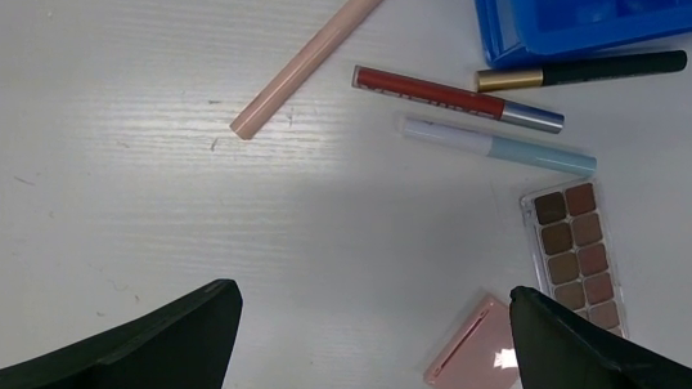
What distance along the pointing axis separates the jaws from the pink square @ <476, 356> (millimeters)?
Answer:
72 mm
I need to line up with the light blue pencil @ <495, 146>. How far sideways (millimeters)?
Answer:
right 69 mm
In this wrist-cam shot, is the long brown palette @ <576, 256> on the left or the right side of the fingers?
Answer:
right
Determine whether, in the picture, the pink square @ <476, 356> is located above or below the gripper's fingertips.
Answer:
below
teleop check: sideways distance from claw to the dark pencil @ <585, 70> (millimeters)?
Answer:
right 121 mm
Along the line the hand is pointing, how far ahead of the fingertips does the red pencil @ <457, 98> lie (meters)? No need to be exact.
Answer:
0.17 m
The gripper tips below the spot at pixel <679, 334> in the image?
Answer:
no
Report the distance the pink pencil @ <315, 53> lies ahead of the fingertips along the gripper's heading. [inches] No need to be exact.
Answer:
8 in
